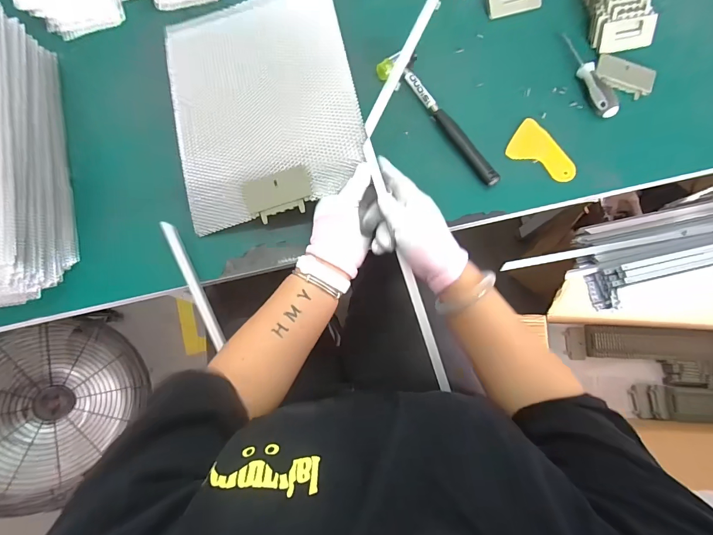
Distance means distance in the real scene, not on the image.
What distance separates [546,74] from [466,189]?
22.0cm

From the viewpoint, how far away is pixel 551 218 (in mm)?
1107

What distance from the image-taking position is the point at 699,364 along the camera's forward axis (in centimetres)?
97.7

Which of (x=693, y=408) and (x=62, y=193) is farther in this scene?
(x=693, y=408)

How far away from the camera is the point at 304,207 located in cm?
46.3

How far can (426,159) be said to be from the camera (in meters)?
0.549

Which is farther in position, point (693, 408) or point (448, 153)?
point (693, 408)

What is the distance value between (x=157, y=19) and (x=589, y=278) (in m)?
0.855

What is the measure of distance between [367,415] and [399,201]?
0.242 meters

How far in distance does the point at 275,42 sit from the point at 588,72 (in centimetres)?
45.1

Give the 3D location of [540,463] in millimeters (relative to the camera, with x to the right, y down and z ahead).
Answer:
(142, 151, 280)

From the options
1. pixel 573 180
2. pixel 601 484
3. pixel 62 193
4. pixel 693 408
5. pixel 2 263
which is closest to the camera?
pixel 601 484

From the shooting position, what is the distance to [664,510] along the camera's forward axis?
0.780 ft

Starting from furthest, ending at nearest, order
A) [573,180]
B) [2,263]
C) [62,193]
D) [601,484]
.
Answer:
[573,180] → [62,193] → [2,263] → [601,484]

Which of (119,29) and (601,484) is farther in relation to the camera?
(119,29)

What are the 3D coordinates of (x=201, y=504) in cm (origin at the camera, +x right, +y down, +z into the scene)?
(-9.8, 15.0, 22.6)

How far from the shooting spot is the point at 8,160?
16.01 inches

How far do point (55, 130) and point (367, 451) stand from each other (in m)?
0.561

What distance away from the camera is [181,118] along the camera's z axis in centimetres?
50.4

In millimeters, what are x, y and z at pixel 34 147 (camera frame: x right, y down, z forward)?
(-393, -145, 445)

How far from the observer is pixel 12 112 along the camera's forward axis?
429mm

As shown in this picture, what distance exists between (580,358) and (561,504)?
0.924 m

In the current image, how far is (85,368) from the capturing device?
907mm
